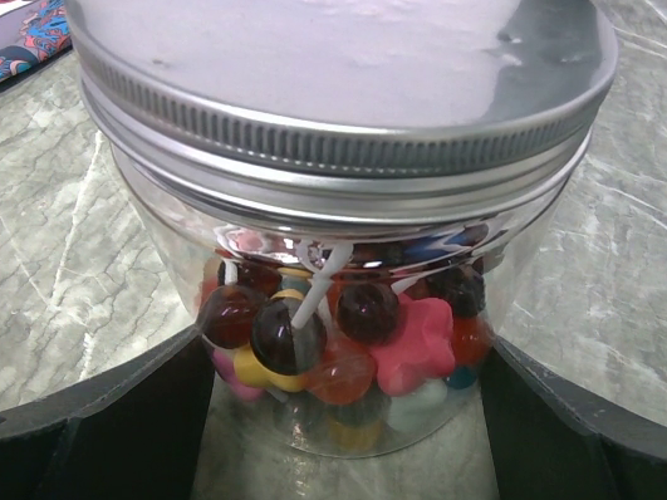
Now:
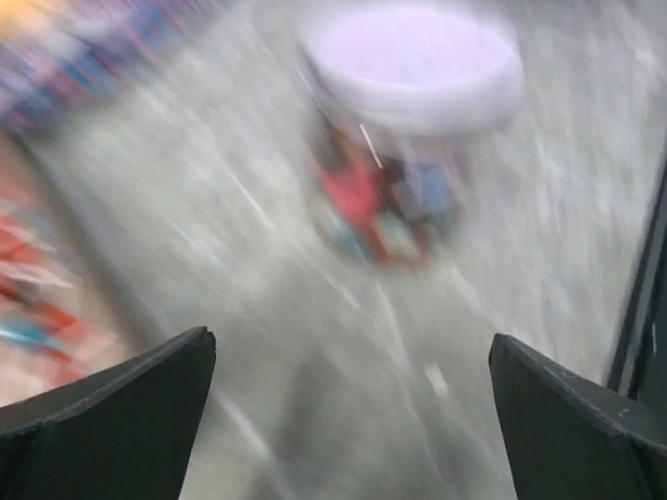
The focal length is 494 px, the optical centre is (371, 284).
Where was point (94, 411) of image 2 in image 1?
on the gripper
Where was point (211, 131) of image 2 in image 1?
hidden
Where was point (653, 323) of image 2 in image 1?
out of view
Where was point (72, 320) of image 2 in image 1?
out of view
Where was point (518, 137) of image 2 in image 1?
hidden
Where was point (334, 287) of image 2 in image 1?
hidden
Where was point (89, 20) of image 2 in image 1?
out of view
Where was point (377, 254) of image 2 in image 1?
hidden
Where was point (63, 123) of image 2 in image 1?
out of view
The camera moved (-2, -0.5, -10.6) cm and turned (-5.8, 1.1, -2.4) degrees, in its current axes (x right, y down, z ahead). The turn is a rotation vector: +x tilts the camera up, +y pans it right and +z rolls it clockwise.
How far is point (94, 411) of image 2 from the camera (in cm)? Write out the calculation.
Same point in image 1: it moves with the camera, so can't triangulate
Estimated depth ≈ 8.5 cm
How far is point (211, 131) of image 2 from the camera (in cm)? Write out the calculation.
Same point in image 1: hidden, so can't triangulate
Estimated depth ≈ 31.4 cm
